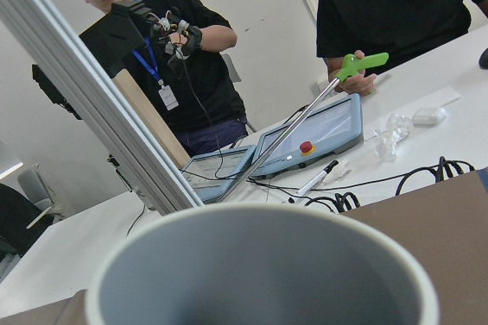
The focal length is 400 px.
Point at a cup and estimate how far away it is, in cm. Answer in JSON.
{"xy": [227, 299], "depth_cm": 14.5}
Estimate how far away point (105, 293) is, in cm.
11.1
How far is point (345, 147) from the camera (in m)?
0.910
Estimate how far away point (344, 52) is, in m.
1.294
